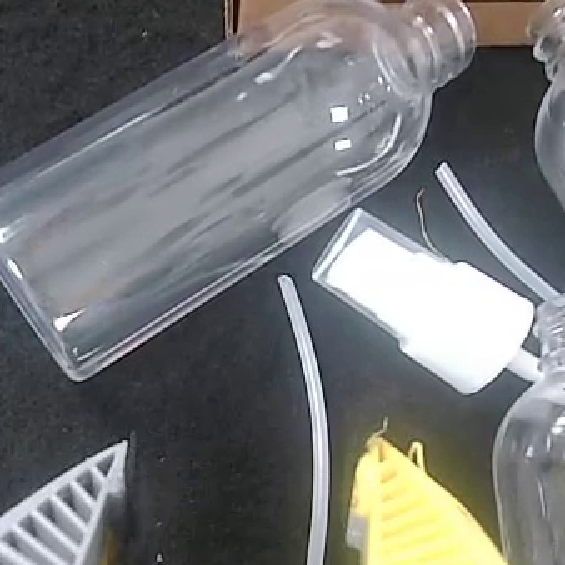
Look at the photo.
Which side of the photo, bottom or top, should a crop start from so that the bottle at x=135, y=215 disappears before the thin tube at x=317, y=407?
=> top
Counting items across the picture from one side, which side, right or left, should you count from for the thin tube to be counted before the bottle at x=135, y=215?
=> right
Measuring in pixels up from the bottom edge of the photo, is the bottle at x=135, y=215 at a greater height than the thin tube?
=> yes
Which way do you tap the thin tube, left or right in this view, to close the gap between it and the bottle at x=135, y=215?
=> left
